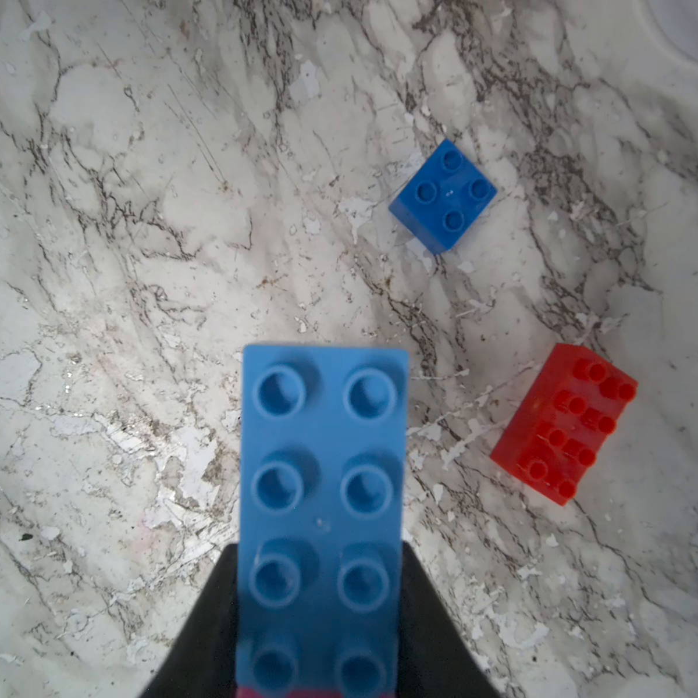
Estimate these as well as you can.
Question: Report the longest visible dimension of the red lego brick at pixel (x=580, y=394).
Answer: Around 0.061 m.

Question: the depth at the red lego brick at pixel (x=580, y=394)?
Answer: Around 0.177 m.

